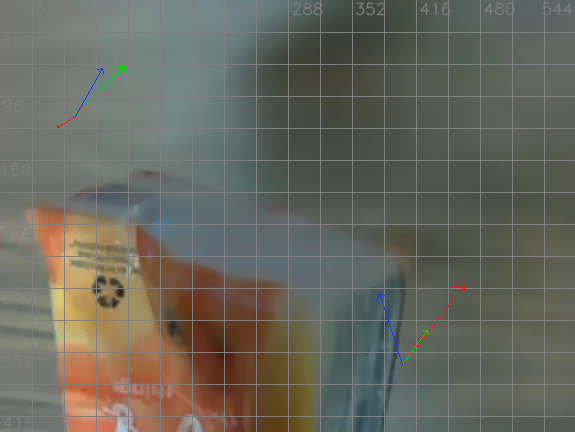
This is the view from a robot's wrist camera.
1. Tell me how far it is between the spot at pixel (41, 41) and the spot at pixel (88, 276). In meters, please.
0.126
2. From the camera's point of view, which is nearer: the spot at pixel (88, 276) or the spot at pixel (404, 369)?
spot at pixel (88, 276)
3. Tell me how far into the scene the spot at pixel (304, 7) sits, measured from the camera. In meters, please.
0.194
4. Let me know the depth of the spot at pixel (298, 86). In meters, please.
0.201
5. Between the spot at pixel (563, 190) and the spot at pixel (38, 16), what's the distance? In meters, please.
0.158
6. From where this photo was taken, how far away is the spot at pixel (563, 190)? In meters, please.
0.205
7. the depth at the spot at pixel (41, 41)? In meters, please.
0.203
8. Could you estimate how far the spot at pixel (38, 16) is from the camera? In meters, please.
0.200
